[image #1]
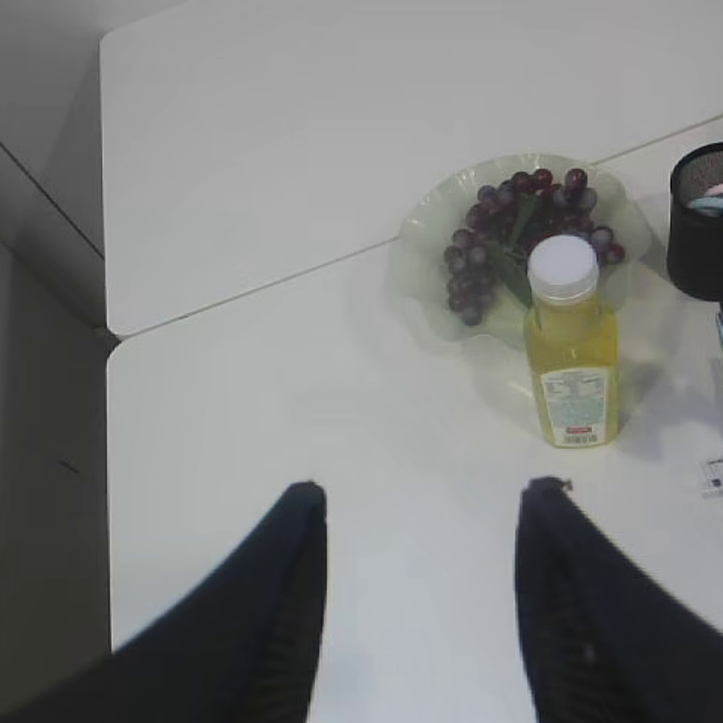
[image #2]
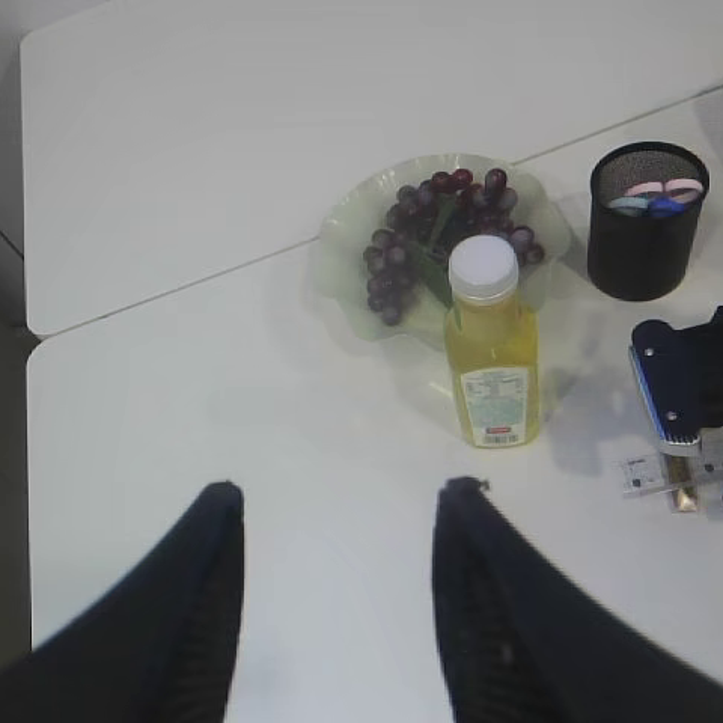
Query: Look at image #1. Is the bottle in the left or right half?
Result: Right.
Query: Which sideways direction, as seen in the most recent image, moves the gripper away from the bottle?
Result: Left.
